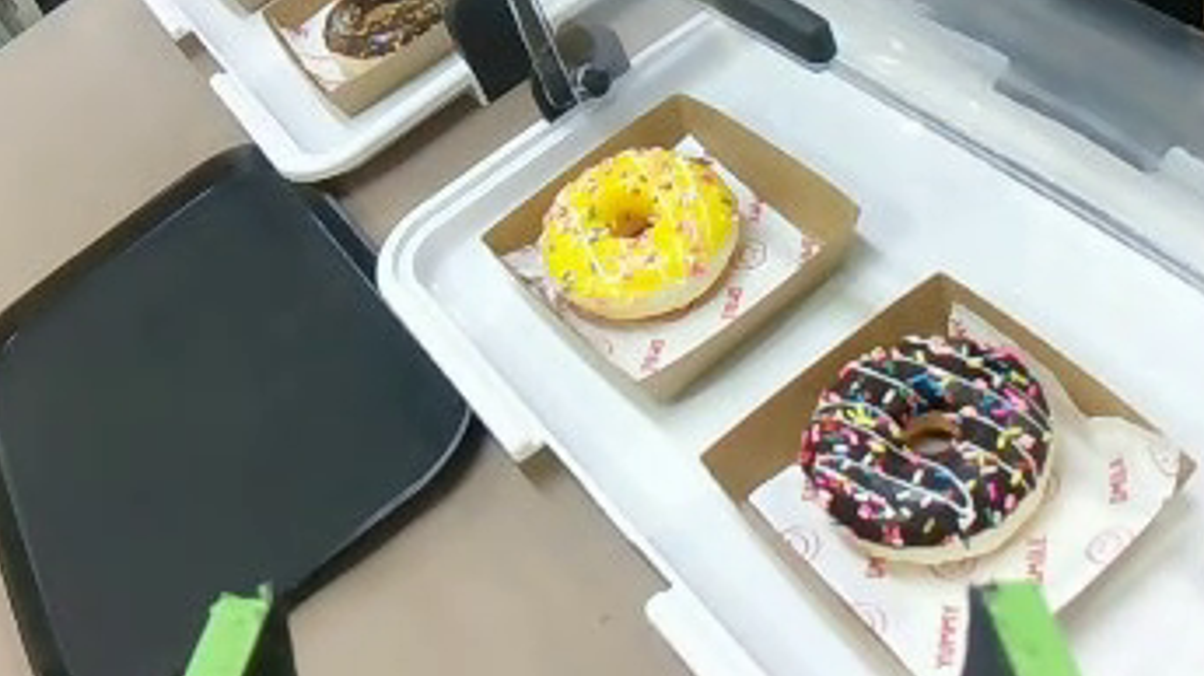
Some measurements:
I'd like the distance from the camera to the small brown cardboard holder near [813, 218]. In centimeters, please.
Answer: approximately 56.7 centimeters
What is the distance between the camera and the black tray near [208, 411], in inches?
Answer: approximately 25.7 inches
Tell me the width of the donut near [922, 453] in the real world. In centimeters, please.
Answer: approximately 9.2 centimeters
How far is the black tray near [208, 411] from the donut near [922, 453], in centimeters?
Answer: approximately 38.7 centimeters
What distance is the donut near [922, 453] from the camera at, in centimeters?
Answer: approximately 43.8 centimeters
